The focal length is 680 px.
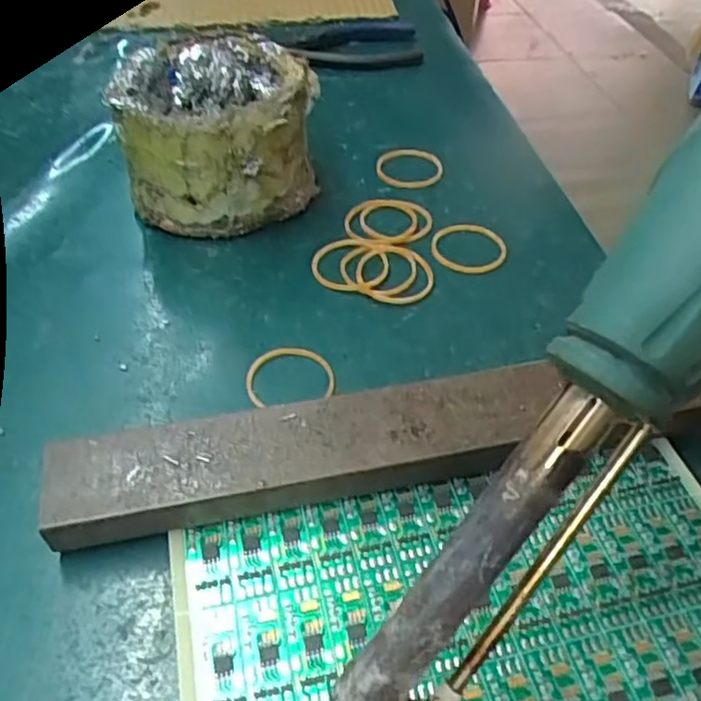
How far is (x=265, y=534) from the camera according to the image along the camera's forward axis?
20.6 centimetres

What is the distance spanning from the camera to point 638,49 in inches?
91.66

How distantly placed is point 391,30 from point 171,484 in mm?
368

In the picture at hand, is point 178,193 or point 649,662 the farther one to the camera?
point 178,193

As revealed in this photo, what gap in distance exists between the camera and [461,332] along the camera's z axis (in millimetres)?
267

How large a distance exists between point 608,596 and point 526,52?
2388 millimetres

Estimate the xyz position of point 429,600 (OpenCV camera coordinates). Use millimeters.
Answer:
(16, 50, 138)

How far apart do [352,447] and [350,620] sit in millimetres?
49

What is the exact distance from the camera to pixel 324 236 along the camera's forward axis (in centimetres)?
30.7

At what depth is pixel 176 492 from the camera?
19.6 centimetres

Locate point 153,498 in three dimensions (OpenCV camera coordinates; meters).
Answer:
(-0.056, 0.042, 0.195)

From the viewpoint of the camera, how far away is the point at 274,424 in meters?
0.211

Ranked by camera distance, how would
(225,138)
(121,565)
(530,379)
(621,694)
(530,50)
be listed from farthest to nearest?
(530,50) → (225,138) → (530,379) → (121,565) → (621,694)

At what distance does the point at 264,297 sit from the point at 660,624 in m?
0.182

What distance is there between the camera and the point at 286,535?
0.206 metres

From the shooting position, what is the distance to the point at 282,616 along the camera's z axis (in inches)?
7.43

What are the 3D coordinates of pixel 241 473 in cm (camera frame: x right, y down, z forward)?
(-3.2, 3.6, 20.0)

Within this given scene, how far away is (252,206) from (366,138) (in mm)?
99

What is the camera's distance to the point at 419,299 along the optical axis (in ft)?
0.913

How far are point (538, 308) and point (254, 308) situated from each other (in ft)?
0.379

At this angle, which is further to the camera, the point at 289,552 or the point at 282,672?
the point at 289,552

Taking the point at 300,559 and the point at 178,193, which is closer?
the point at 300,559

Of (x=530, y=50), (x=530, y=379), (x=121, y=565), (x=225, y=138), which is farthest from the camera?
(x=530, y=50)
